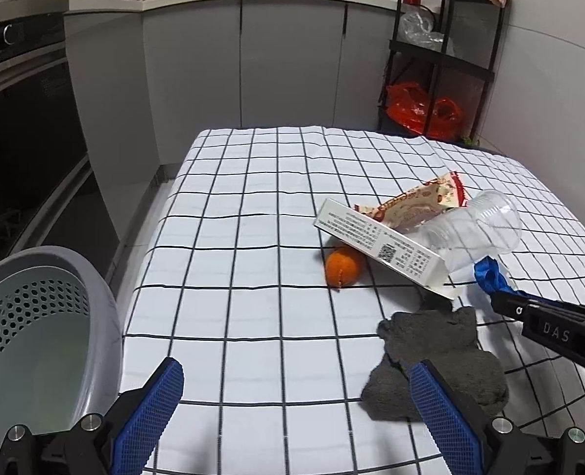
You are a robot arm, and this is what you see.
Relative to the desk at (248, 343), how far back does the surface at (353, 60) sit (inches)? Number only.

30.1

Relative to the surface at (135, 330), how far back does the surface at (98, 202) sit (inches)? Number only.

18.1

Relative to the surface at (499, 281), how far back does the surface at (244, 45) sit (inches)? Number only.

27.2

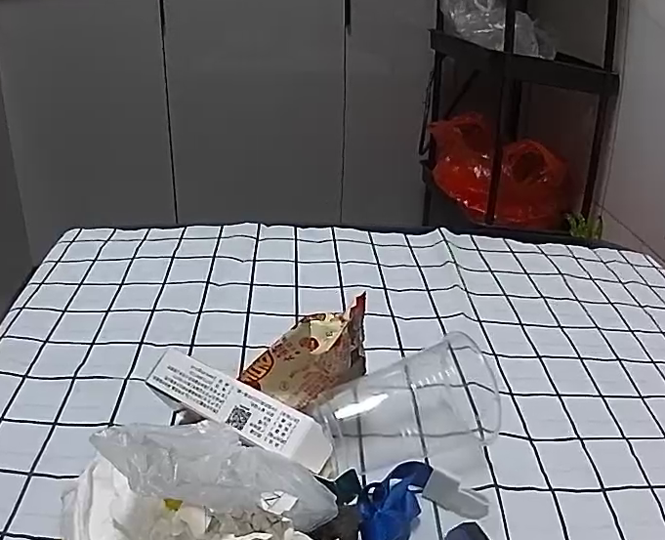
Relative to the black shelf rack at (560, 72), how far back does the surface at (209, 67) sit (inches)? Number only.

12.0

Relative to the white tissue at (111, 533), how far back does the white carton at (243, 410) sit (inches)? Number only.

2.5

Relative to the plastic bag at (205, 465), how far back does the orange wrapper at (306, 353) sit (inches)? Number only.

5.5

